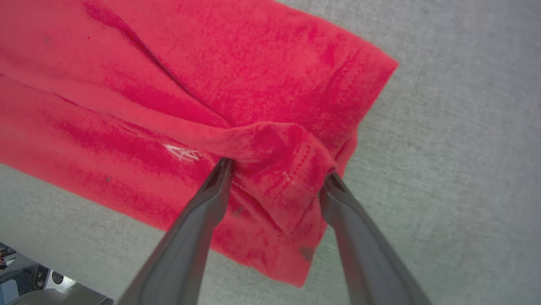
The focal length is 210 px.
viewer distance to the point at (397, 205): 10.7cm
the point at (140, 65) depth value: 10.7cm
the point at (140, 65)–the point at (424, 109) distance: 15.0cm
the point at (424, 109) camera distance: 10.5cm
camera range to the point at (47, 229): 12.3cm
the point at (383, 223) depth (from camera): 10.8cm
